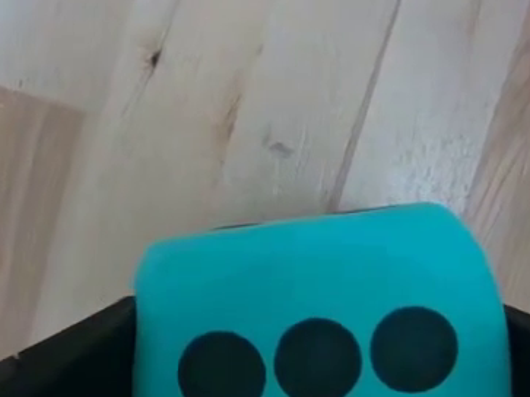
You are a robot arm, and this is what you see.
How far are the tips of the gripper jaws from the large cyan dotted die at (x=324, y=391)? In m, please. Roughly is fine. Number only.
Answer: 0.02
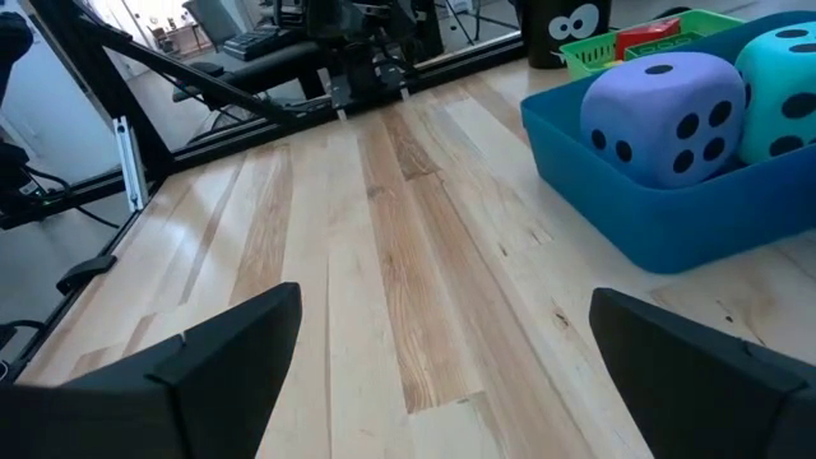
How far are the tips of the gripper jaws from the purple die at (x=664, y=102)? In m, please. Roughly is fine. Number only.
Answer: 0.24
